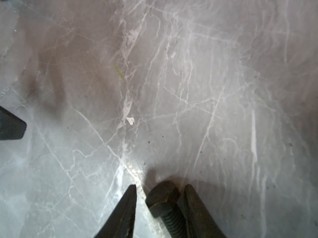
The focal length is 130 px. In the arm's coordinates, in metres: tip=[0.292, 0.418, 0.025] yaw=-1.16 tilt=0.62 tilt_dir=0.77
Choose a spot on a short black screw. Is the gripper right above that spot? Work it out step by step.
Short black screw: pixel (163, 197)
Where the gripper would land: (158, 191)
Offset right in the image ≈ 0.006 m
Offset up in the image ≈ 0.001 m
Image right, in the arm's axes = (cos(yaw), sin(yaw)) = (cos(-1.16), sin(-1.16)) = (0.399, -0.917)
Image up, in the arm's axes = (-sin(yaw), cos(yaw)) = (0.917, 0.399)
Move = offset right × image right + offset up × image up = 0.006 × (0.399, -0.917) + 0.001 × (0.917, 0.399) = (0.003, -0.005) m
Target = tip + move = (0.292, 0.418) + (0.003, -0.005) = (0.295, 0.413) m
Distance to move = √(0.003² + (-0.005)²) = 0.006 m
Lined up (within 0.02 m)? 0.006 < 0.02, so yes
